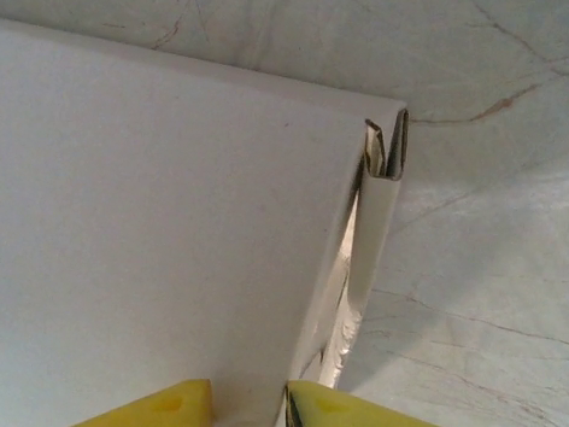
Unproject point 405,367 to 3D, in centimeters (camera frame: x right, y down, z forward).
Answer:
(3.7, 4.7, 14.7)

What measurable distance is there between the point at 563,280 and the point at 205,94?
3.51 inches

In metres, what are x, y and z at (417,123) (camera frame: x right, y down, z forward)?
(0.028, -0.019, 0.104)

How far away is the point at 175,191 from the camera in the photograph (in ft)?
0.293

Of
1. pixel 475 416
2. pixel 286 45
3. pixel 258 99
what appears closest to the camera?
pixel 258 99

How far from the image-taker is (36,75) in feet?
0.308

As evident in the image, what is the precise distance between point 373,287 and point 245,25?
0.076m

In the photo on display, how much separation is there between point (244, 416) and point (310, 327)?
0.076 ft

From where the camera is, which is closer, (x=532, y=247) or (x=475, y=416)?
(x=532, y=247)

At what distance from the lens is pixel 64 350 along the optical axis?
10.3cm

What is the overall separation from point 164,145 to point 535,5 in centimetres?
6.9

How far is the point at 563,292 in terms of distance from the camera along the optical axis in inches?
4.47

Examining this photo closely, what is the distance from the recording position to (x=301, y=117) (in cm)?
8.2

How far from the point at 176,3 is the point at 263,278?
0.220 feet

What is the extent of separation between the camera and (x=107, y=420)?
0.233 ft

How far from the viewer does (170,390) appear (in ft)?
0.270

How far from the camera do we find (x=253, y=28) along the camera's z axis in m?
0.105

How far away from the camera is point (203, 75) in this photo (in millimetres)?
85

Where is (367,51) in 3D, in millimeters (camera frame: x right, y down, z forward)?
(17, -33, 99)

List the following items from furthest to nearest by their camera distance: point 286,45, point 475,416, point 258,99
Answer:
point 475,416
point 286,45
point 258,99

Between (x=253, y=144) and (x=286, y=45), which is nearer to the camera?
(x=253, y=144)

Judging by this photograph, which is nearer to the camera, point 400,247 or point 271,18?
point 271,18
